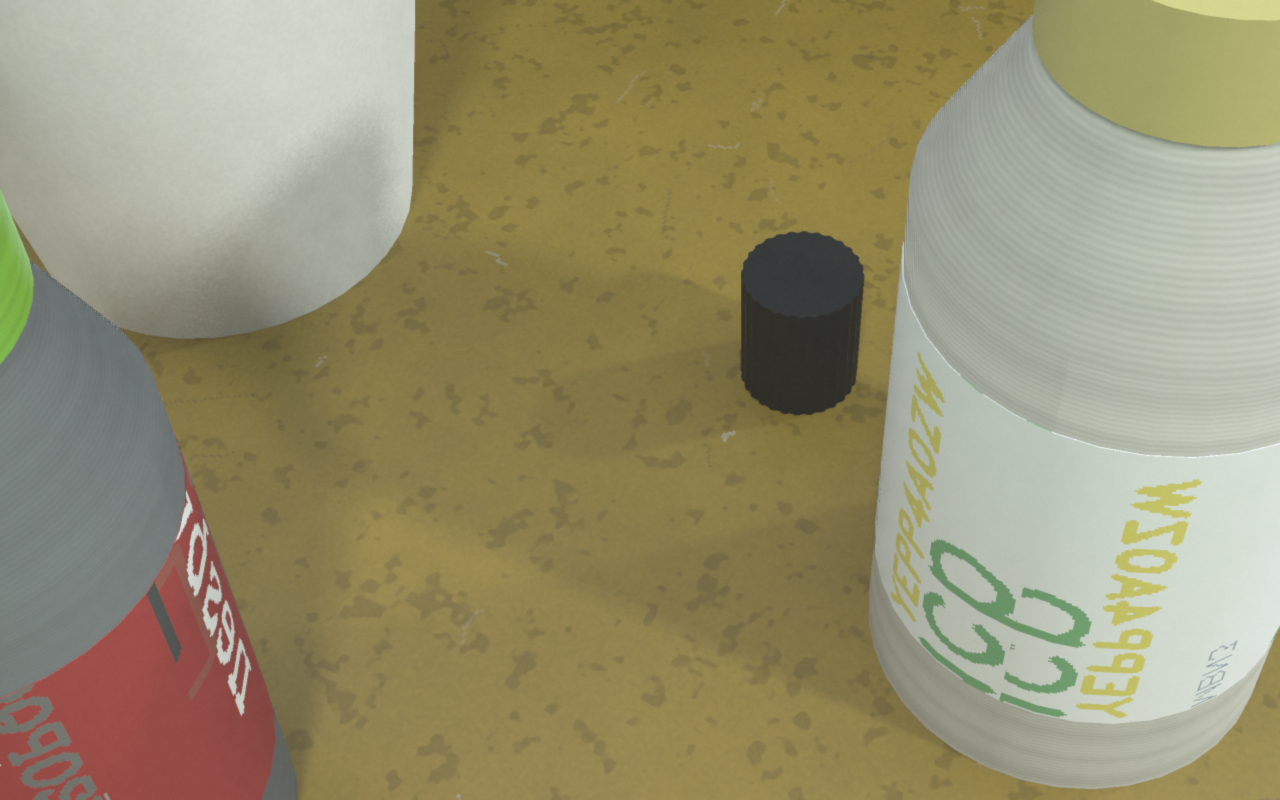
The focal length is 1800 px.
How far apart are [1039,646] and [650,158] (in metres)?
0.123

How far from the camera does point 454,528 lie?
24.3 cm

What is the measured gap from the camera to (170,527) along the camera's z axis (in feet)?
0.547

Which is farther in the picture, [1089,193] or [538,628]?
[538,628]

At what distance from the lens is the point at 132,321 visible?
0.874 feet

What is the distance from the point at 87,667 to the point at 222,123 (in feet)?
0.303

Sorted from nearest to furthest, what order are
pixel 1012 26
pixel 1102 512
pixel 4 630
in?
pixel 4 630 < pixel 1102 512 < pixel 1012 26

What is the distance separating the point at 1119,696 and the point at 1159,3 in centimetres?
8.5

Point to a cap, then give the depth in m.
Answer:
[800, 322], 0.239 m

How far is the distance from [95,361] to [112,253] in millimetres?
99

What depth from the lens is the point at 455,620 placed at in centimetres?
23.3

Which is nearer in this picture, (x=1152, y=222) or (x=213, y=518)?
(x=1152, y=222)

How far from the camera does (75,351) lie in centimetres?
15.6

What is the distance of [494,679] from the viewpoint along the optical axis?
8.92 inches

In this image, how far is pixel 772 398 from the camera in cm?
25.2

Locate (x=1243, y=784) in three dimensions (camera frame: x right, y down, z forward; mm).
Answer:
(71, 45, 213)

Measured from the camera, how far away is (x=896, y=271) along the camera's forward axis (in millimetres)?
271

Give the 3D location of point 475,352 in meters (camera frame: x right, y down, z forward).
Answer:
(-0.024, -0.007, 0.264)
